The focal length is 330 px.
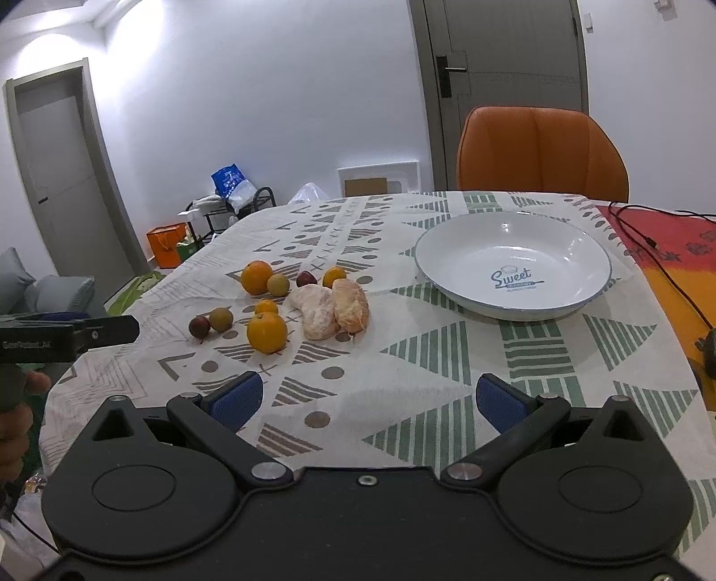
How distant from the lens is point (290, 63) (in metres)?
1.514

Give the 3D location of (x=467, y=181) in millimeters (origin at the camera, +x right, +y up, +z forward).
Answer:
(232, 265, 723)

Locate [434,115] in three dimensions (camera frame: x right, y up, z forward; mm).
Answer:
(350, 940, 1541)

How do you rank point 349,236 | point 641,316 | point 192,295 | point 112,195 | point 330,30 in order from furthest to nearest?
point 112,195
point 330,30
point 349,236
point 192,295
point 641,316

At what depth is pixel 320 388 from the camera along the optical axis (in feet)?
0.831

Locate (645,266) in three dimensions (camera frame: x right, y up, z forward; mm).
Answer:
(357, 38, 319)

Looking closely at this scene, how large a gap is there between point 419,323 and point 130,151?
113.95 inches

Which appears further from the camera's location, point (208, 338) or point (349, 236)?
point (349, 236)

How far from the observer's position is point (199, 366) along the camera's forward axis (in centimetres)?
29.4

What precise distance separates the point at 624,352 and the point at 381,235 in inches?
13.44

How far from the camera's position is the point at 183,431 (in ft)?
0.234

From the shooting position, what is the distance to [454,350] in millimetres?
267

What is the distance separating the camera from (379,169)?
1758 mm

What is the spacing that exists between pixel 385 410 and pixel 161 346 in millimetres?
268

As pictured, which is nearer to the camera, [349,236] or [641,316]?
[641,316]

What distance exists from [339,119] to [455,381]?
5.849ft

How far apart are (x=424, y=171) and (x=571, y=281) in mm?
1584

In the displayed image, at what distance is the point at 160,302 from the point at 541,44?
189.0cm

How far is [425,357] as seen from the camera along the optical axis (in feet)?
0.867

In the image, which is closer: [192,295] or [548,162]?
[192,295]

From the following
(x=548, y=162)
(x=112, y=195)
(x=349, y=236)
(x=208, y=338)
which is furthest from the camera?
(x=112, y=195)

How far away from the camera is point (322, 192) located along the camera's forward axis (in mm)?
1831

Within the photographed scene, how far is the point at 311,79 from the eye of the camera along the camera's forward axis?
1.555m
